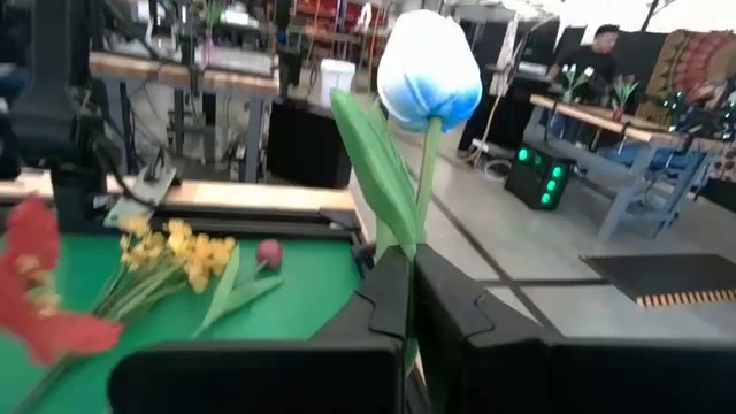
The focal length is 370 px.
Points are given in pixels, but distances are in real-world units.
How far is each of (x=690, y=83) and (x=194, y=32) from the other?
11.584 ft

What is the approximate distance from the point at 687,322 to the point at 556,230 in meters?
0.962

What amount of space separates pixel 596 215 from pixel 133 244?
3550 millimetres

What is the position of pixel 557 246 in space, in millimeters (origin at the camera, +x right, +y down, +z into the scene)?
(1313, 295, 2544)

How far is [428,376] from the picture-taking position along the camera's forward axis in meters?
0.085

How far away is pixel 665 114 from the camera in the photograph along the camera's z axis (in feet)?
9.000

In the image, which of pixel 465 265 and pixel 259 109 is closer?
pixel 259 109

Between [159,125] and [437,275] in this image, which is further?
[159,125]

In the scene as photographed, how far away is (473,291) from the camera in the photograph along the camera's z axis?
0.245 feet

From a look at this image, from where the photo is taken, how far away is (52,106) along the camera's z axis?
0.406m

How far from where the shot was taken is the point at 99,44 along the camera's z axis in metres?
1.660

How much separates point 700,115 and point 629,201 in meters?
0.760

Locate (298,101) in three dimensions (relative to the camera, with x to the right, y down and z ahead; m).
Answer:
(-0.470, -0.706, 2.573)

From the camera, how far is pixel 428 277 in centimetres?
8.3

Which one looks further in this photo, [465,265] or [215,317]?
[465,265]

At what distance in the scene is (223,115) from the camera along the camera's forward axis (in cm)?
318.3

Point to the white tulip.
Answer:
(428, 69)

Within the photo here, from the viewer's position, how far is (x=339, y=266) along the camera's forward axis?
50.8 cm
